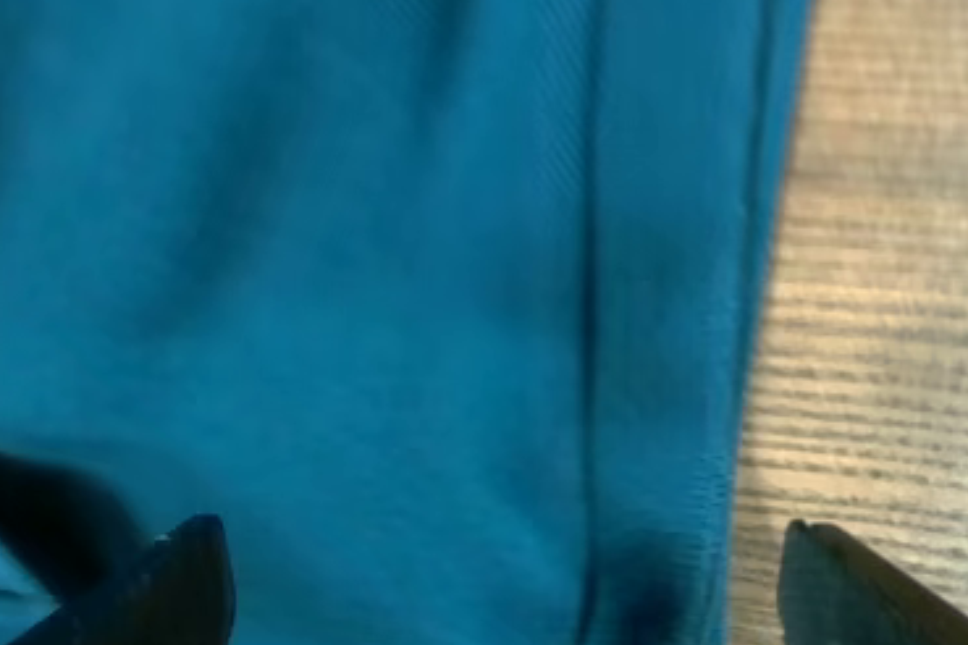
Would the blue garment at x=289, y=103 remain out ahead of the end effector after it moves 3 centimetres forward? yes
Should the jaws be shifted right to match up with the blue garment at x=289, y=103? no
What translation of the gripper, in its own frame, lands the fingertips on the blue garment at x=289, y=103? 3.5 centimetres left, 3.8 centimetres up, 5.0 centimetres forward
